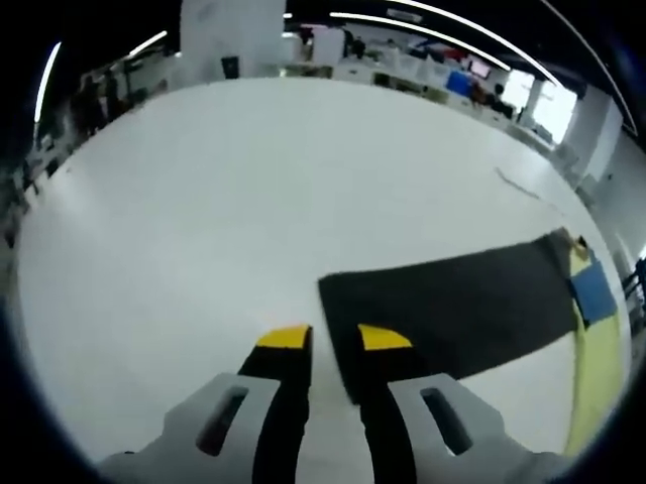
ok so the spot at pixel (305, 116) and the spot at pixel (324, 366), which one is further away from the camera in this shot spot at pixel (305, 116)
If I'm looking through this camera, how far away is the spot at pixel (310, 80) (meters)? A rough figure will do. 0.68
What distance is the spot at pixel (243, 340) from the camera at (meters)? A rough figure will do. 0.11
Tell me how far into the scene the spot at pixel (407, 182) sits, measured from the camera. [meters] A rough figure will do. 0.23
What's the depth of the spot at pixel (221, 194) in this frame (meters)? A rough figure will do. 0.19
